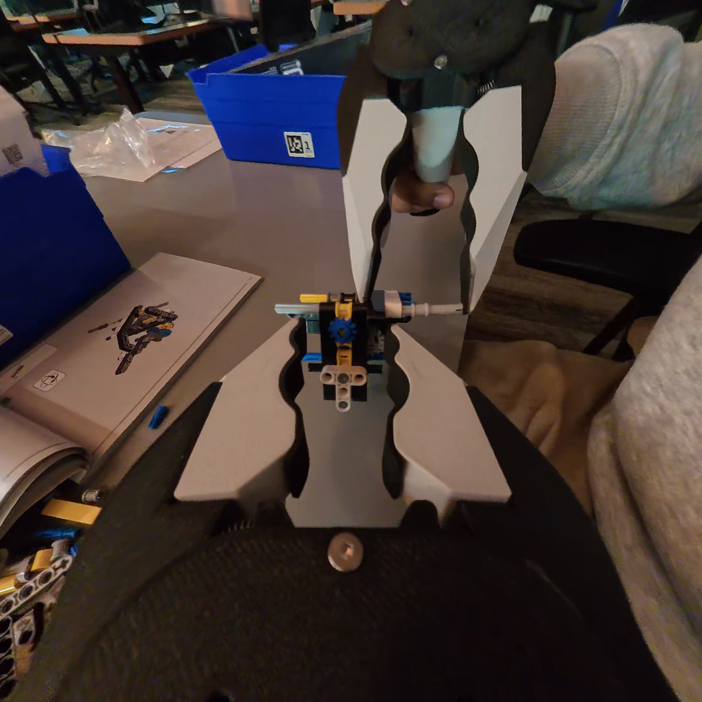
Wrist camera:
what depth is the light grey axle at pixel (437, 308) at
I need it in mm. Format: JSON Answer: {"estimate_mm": 139}
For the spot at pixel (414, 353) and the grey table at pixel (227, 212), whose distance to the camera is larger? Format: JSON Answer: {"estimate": "grey table at pixel (227, 212)"}
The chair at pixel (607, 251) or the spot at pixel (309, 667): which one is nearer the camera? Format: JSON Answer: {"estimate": "spot at pixel (309, 667)"}
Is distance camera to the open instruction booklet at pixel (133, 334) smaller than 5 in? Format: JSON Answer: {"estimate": false}
